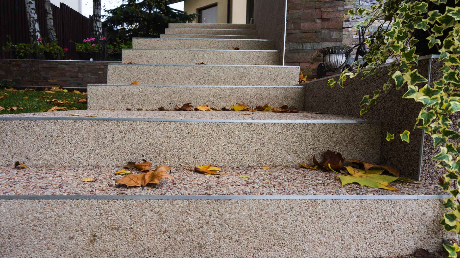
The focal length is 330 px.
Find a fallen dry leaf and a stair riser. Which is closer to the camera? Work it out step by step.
Fallen dry leaf: pixel (146, 177), depth ~ 109.5 cm
Stair riser: pixel (189, 96), depth ~ 193.3 cm
Comparison: 109.5 < 193.3
Closer to the camera: fallen dry leaf
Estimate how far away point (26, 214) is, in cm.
97.4
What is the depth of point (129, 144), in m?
1.282
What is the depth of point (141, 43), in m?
2.889
